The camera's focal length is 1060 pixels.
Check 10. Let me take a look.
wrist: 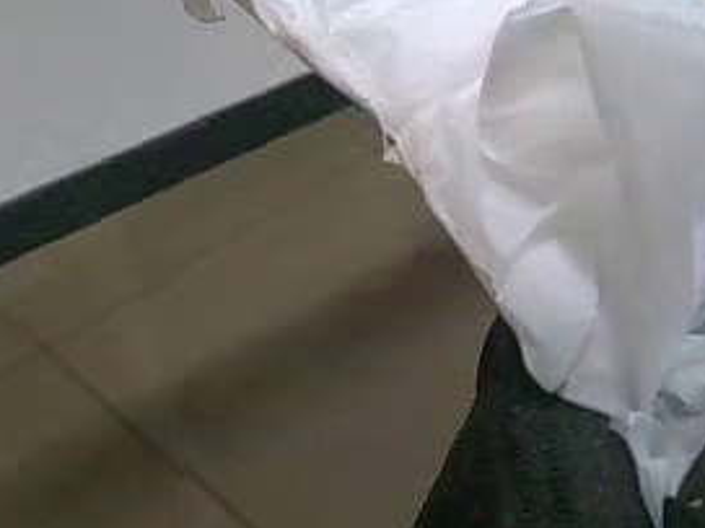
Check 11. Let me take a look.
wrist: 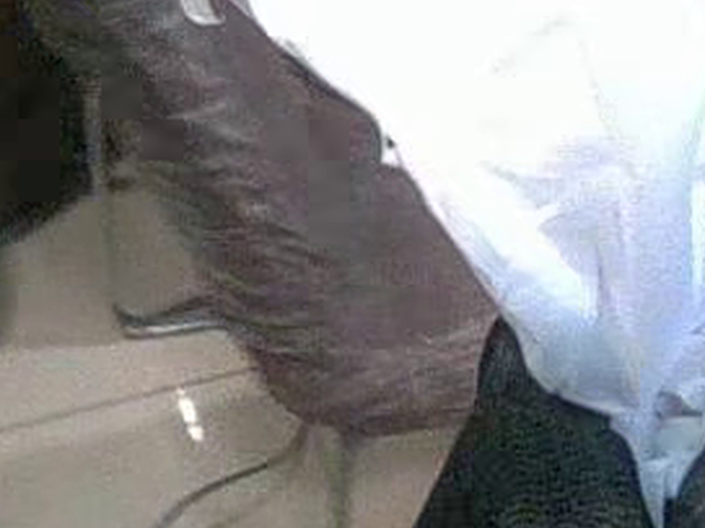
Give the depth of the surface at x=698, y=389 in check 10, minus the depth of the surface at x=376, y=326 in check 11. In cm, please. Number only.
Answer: -58.9
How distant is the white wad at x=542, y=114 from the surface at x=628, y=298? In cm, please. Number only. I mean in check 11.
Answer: 1.6
